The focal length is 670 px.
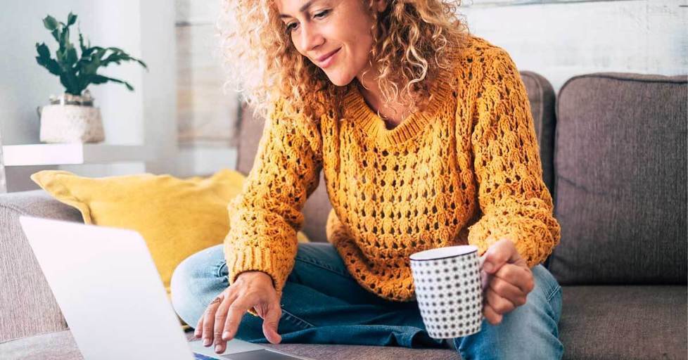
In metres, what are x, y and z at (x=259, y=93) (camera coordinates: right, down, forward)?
(-0.17, -0.17, 1.35)

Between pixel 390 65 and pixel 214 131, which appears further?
pixel 214 131

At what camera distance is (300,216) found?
4.15 feet

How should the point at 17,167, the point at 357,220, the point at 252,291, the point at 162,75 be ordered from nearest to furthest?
the point at 252,291 < the point at 357,220 < the point at 17,167 < the point at 162,75

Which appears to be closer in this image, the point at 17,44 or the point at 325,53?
the point at 325,53

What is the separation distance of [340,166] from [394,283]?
0.78ft

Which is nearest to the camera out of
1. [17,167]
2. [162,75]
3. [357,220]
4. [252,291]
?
[252,291]

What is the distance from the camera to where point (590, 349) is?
3.54ft

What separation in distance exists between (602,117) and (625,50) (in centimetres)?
34

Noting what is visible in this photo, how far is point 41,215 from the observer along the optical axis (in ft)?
4.30

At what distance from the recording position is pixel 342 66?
1.15 m

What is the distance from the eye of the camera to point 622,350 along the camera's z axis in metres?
1.06

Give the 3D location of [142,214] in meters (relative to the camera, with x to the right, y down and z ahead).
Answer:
(-0.43, 0.07, 1.43)

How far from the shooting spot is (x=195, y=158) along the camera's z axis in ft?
7.38

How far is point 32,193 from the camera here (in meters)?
1.42

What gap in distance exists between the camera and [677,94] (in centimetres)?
145

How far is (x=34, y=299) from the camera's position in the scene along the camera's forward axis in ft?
4.06

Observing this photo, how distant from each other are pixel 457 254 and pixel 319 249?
0.62m

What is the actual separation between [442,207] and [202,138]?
4.22ft

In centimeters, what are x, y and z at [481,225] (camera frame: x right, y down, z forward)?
(21, 7, 102)

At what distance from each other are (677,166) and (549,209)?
1.85ft

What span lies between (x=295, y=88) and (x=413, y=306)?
46 centimetres

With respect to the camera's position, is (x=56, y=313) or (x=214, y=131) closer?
(x=56, y=313)
